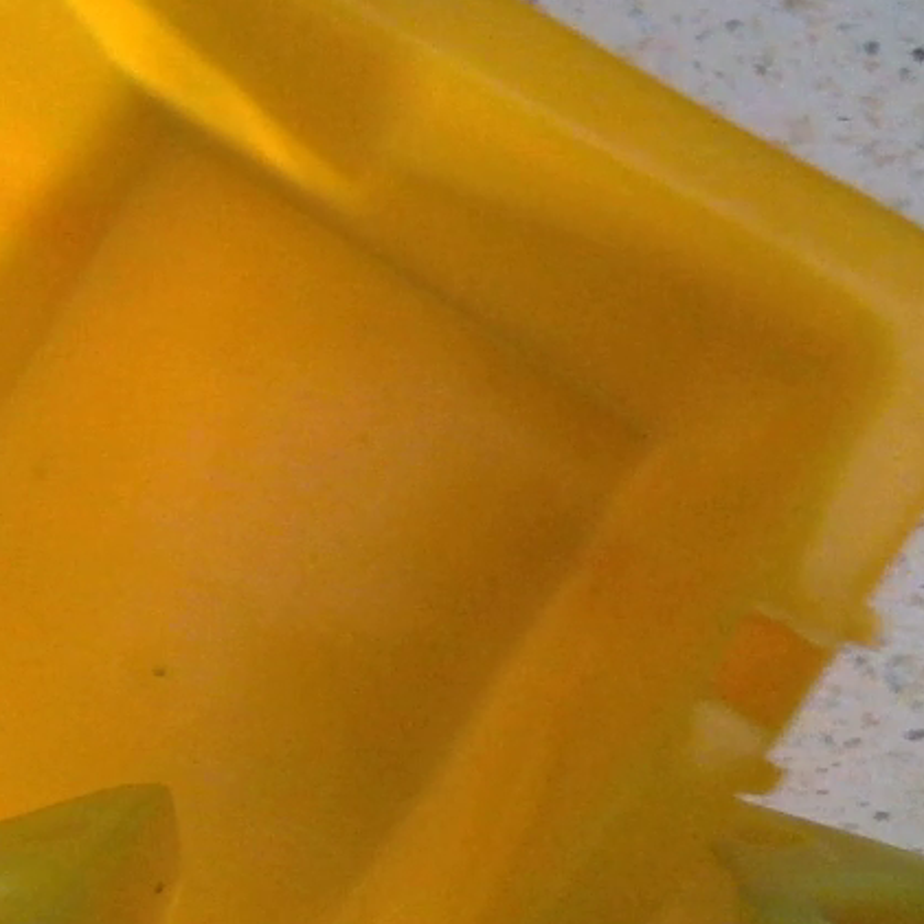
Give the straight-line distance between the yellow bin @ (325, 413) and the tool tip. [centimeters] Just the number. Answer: 7.3
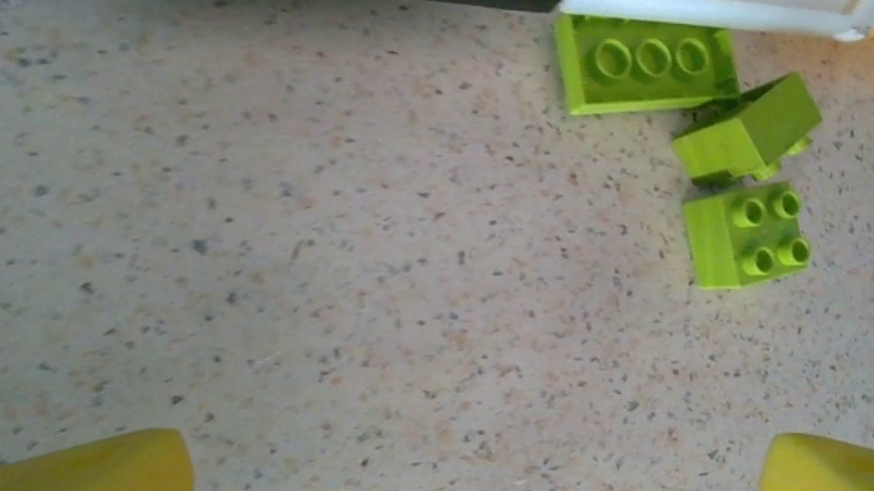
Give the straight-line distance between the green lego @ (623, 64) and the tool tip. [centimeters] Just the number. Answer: 14.3
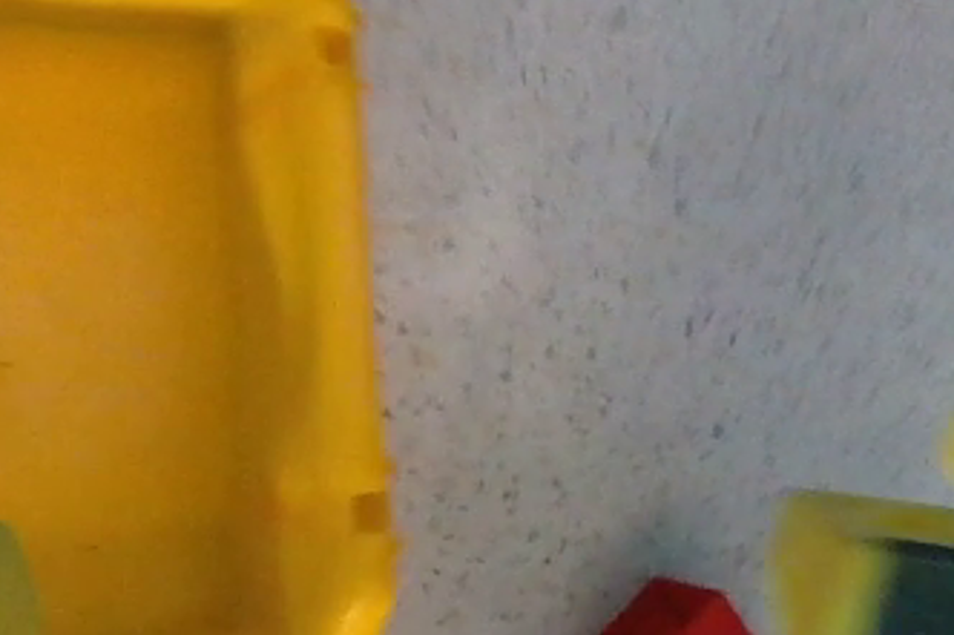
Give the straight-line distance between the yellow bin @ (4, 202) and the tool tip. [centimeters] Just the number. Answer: 20.5
